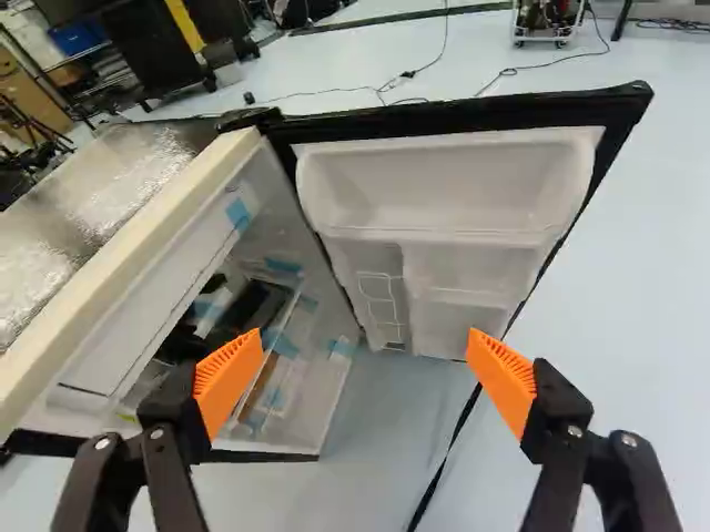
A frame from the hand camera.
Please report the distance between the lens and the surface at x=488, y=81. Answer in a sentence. In camera coordinates, the surface at x=488, y=81 has a depth of 215.6 centimeters.
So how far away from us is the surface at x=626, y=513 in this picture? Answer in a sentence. The z-distance from the camera to the surface at x=626, y=513 is 8.0 centimeters.
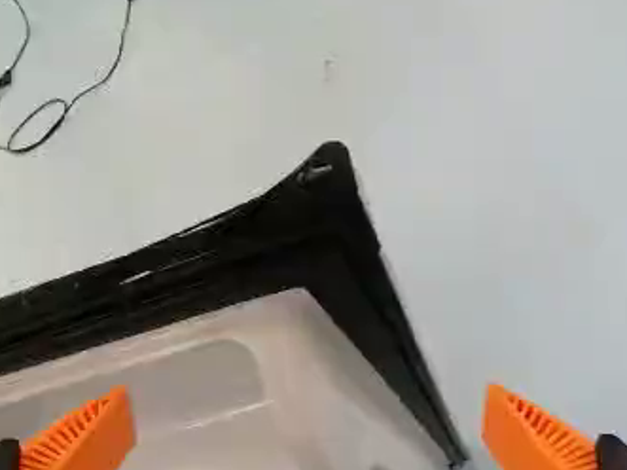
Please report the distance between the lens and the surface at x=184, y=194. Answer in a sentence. In camera coordinates, the surface at x=184, y=194 has a depth of 150.2 centimeters.
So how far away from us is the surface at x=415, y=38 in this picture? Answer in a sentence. The z-distance from the camera to the surface at x=415, y=38 is 153.1 centimeters.
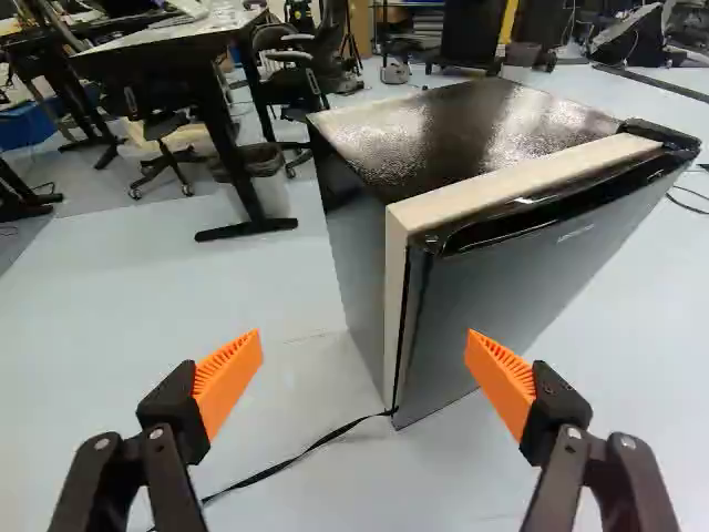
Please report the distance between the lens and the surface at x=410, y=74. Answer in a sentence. In camera coordinates, the surface at x=410, y=74 has a depth of 350.4 centimeters.
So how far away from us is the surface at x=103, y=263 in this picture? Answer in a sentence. The z-distance from the camera to the surface at x=103, y=263 is 142.3 centimeters.
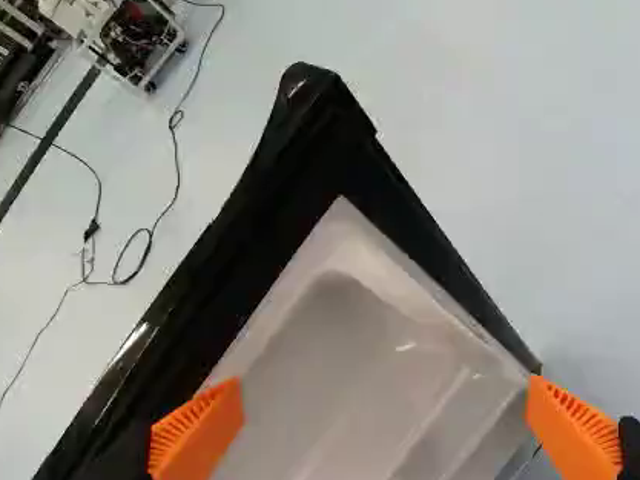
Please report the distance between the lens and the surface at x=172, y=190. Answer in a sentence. In camera coordinates, the surface at x=172, y=190 has a depth of 221.5 centimeters.
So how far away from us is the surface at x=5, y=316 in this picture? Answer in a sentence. The z-distance from the camera to the surface at x=5, y=316 is 294.3 centimeters.
